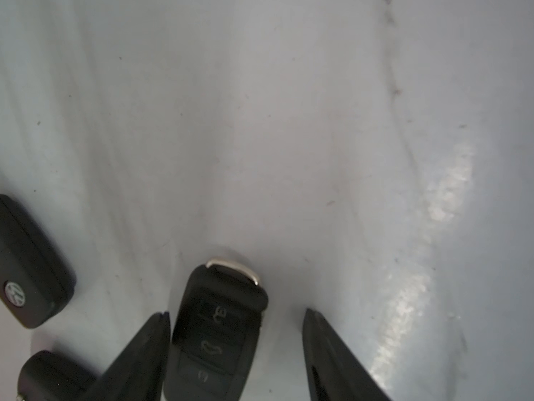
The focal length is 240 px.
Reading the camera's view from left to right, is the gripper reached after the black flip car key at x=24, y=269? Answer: yes
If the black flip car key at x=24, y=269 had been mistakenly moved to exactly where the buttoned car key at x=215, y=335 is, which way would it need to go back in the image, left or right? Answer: left
